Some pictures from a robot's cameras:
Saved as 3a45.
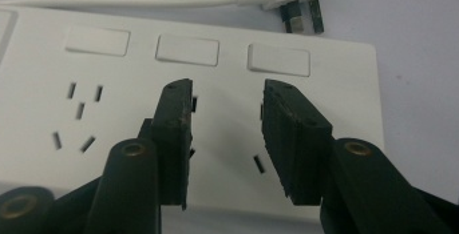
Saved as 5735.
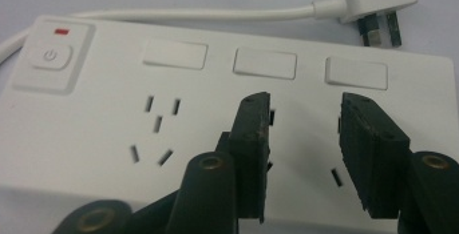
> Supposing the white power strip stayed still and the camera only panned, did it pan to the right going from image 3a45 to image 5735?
No
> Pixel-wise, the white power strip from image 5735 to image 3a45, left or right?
Left
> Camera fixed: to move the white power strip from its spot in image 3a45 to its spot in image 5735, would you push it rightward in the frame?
Yes
